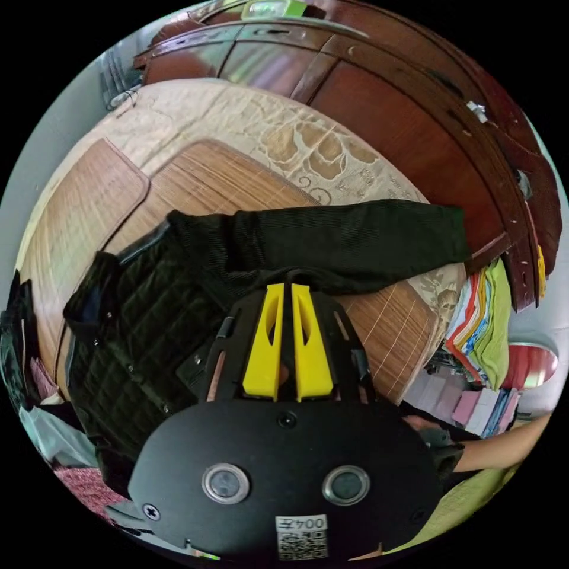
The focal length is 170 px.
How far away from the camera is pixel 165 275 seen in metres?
0.174

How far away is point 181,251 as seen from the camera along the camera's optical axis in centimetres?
17.6

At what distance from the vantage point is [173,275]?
17.5 cm

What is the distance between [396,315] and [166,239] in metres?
0.348

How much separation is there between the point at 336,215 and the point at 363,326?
0.164 meters

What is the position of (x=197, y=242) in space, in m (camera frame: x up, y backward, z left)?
(0.056, -0.176, 0.104)

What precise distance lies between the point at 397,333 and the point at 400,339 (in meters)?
0.013

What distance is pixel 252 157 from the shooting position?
0.229 meters

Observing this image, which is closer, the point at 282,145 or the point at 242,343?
the point at 242,343

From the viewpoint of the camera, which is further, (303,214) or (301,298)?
(303,214)

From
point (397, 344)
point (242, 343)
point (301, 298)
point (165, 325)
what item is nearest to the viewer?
point (242, 343)

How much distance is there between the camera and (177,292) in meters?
0.172

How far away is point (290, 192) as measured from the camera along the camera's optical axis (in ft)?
0.740

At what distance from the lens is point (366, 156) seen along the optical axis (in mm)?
199

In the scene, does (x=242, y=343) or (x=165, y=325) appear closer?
(x=242, y=343)

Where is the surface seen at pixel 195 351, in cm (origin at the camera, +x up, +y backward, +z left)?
(-7.0, -17.0, 10.5)

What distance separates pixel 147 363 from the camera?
15.3cm

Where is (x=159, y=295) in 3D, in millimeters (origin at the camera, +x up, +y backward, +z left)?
(-6, -168, 154)

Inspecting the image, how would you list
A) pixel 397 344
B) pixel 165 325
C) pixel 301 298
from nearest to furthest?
pixel 301 298
pixel 165 325
pixel 397 344

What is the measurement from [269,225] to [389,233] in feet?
0.598

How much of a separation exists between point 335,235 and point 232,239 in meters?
0.136

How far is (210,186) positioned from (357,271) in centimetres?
25.2

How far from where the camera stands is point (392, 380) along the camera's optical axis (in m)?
0.218
